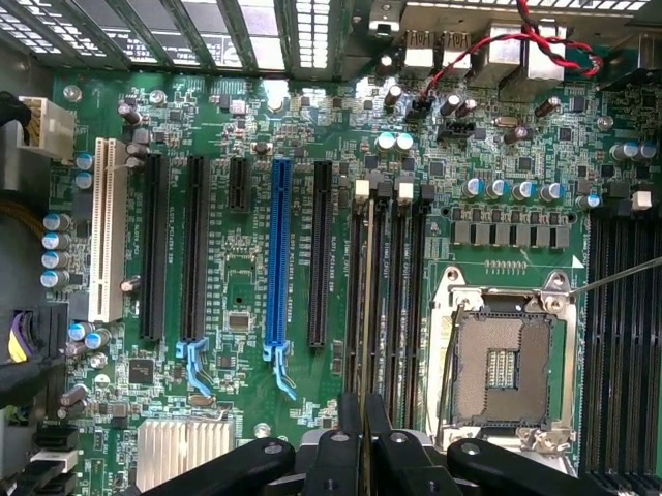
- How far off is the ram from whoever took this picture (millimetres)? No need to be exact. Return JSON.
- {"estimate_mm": 201}
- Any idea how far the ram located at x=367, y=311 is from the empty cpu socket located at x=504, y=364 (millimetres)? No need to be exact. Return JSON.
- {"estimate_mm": 77}
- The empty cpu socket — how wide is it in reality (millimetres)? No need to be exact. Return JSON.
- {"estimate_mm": 48}
